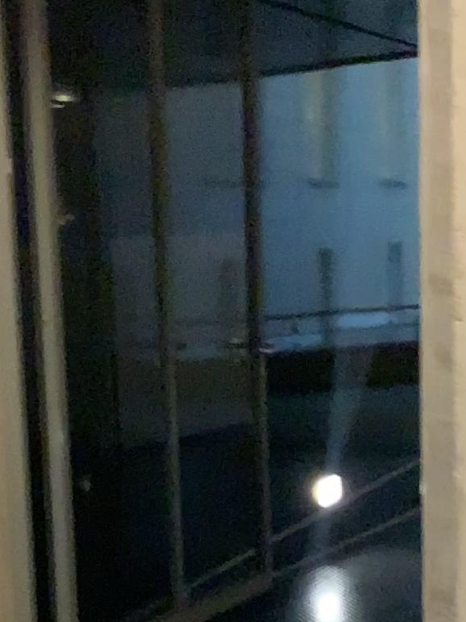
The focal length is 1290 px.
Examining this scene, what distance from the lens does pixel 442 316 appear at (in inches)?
110

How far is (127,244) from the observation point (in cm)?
464

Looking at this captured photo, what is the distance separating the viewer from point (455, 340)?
2743mm

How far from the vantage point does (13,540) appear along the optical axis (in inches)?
165

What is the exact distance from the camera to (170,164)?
488cm

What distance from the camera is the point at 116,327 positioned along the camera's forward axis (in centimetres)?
456

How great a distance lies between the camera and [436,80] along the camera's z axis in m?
2.80
